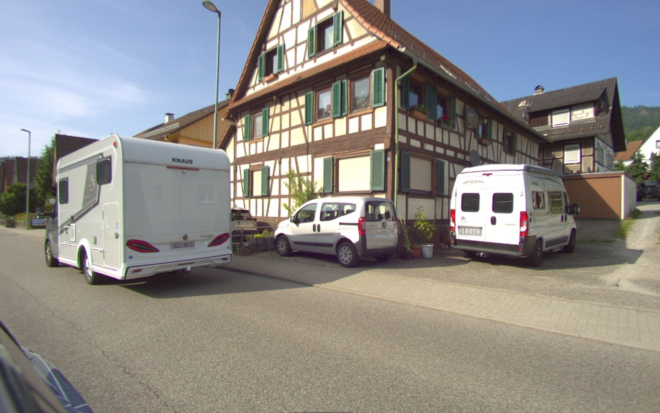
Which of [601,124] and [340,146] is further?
[601,124]

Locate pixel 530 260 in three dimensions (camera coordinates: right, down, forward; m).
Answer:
(5.24, 1.35, 8.73)

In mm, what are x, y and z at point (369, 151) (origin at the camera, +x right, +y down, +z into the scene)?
(1371, -1601, 10601)

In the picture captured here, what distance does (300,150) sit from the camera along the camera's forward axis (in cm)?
1295

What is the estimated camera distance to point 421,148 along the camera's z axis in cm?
1129

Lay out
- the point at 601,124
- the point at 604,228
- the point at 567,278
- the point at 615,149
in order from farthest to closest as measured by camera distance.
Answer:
the point at 615,149, the point at 601,124, the point at 604,228, the point at 567,278

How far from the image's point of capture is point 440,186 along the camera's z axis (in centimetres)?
1203

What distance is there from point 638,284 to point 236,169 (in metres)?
8.30

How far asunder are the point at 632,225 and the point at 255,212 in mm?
18516

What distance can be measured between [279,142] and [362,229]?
7.06 meters

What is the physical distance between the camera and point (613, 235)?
1432 centimetres

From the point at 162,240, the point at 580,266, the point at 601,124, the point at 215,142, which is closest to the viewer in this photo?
the point at 162,240

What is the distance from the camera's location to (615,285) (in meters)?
6.91

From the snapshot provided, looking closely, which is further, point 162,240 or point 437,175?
point 437,175

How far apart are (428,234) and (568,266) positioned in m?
3.63

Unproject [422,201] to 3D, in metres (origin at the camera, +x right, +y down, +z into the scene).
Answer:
(3.20, -0.11, 11.27)

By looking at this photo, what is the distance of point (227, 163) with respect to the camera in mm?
6185

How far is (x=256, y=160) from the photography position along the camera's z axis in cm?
677

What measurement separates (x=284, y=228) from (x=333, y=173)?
2765mm

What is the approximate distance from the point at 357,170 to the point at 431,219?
3.12m

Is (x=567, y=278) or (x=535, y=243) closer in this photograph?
(x=567, y=278)

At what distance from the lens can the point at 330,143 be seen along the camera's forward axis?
11862 millimetres

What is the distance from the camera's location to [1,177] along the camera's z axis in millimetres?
68483
